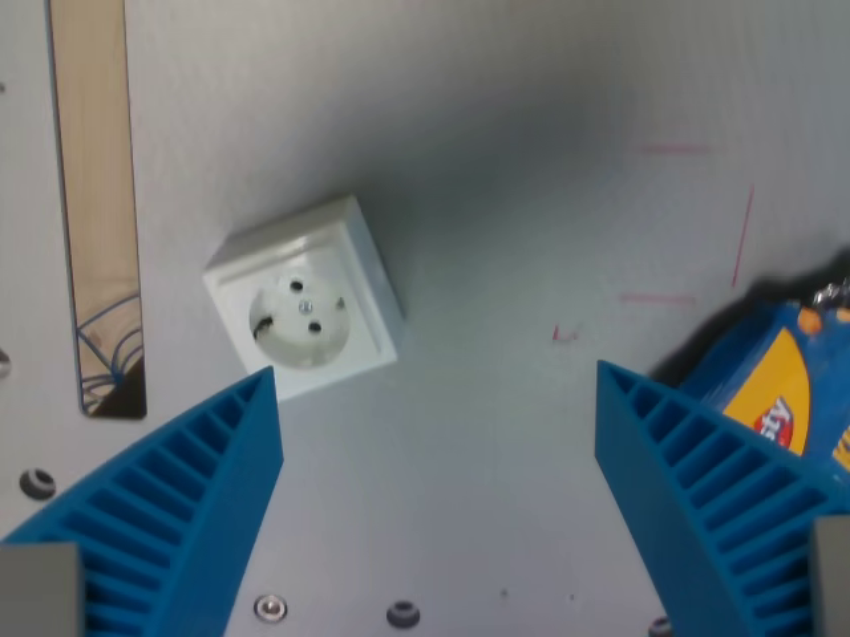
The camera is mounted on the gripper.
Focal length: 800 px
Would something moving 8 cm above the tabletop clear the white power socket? Yep.
